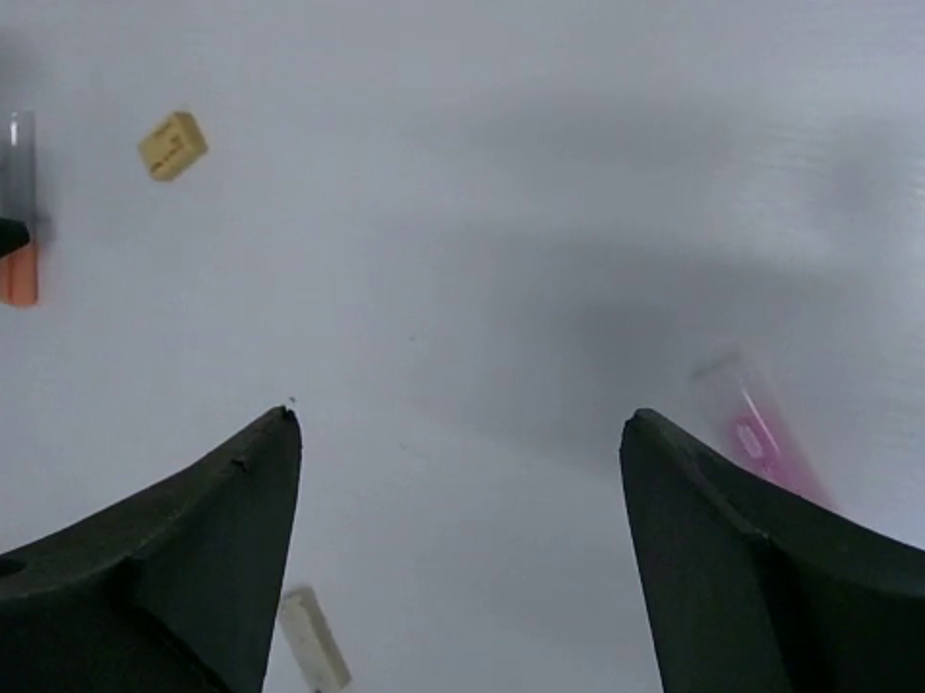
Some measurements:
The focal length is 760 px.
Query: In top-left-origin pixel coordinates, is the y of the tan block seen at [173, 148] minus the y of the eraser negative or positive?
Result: negative
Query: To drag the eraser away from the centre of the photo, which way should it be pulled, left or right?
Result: left
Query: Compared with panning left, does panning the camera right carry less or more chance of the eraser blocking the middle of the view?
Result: less
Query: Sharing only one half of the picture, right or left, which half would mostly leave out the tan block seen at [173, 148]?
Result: right
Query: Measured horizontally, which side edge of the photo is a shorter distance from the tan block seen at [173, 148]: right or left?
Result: left
